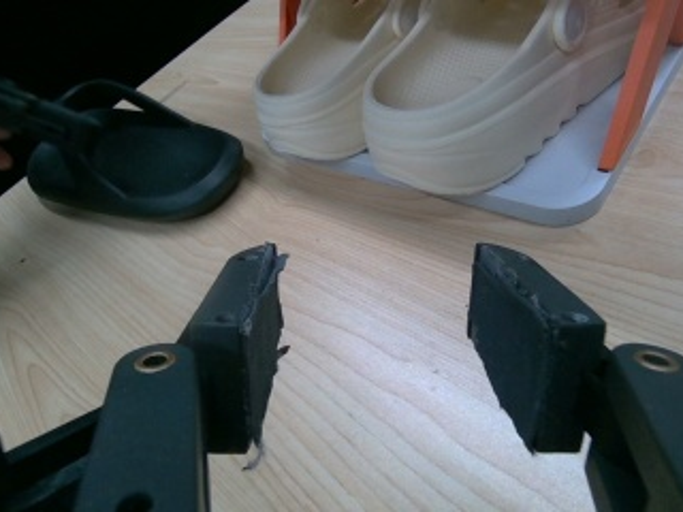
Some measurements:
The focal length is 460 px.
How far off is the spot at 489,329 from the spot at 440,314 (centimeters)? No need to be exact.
12 cm
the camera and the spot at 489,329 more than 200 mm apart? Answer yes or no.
no
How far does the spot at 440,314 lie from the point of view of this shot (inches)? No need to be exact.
9 in
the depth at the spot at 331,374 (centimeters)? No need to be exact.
22 cm
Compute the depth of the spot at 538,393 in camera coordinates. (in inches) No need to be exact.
3 in
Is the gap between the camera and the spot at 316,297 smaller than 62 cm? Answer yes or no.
yes
